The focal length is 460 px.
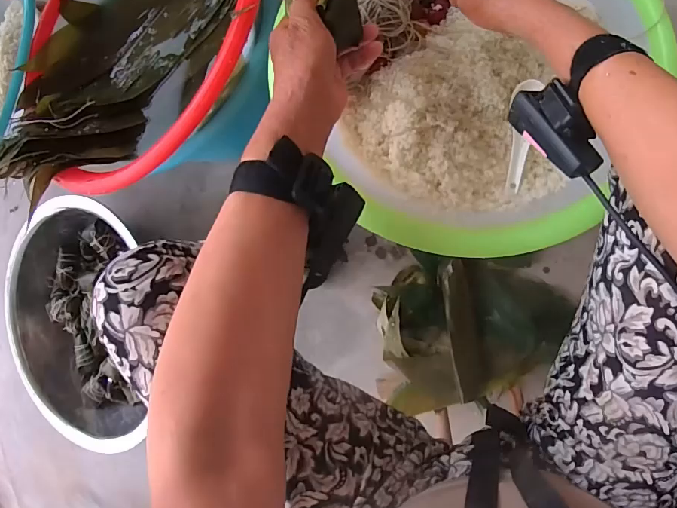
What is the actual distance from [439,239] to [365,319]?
40.5 centimetres

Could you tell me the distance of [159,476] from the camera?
0.723 feet

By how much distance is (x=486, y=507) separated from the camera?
0.935 feet

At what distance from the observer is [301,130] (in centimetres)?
29.8

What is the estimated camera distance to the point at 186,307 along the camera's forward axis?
261 millimetres

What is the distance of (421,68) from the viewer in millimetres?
418

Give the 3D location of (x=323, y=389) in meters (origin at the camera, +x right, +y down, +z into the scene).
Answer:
(-0.015, 0.111, 0.375)

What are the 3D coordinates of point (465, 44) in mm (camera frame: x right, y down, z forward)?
(109, -206, 405)

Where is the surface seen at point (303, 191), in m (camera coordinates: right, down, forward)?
(-0.023, -0.040, 0.293)

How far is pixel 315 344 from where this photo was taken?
2.743 ft

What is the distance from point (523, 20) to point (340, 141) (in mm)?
227

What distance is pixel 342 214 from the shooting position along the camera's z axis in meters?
0.348

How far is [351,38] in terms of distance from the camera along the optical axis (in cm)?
36.5

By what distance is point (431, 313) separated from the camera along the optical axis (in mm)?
751

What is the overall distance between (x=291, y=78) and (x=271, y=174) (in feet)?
0.250
